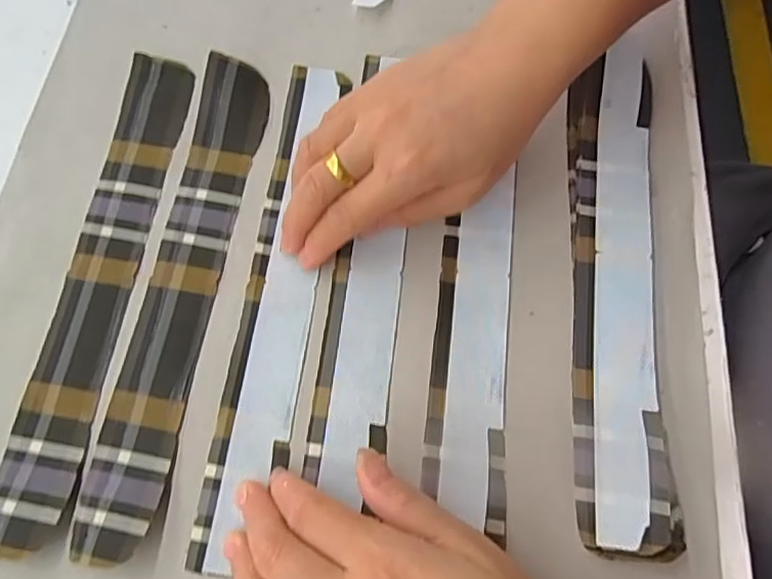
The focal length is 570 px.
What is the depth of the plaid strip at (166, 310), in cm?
28.6
